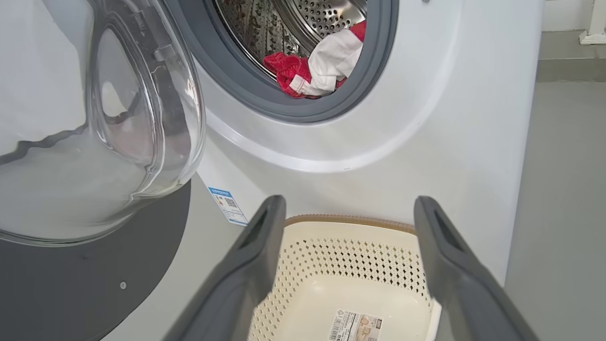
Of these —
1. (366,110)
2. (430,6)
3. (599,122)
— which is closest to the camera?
(430,6)

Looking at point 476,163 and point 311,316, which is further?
point 311,316

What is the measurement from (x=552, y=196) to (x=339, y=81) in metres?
0.48

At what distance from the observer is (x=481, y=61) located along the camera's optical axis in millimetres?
284

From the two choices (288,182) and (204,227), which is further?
(204,227)

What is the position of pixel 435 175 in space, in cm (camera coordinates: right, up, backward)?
(16.5, -0.5, -39.0)

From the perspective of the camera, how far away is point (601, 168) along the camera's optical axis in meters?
0.59

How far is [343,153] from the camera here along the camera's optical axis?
471 mm

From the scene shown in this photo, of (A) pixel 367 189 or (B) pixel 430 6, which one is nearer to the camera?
(B) pixel 430 6

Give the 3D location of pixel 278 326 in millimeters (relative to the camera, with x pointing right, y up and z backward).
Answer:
(-41, -260, -543)

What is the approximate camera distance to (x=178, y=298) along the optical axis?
0.67m

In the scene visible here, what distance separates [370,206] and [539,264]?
295 mm

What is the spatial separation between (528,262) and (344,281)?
31.1 centimetres

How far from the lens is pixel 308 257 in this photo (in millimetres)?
582

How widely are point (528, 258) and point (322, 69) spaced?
1.487 ft

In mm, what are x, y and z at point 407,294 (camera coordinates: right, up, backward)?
(170, -203, -513)

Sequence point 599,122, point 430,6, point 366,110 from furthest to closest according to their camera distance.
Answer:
1. point 599,122
2. point 366,110
3. point 430,6

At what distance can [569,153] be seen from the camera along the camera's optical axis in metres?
0.65

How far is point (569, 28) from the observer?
3.053ft

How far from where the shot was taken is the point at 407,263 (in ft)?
1.62

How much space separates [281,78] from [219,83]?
0.10 metres

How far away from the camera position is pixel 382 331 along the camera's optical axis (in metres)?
0.48

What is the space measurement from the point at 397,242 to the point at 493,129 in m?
0.24
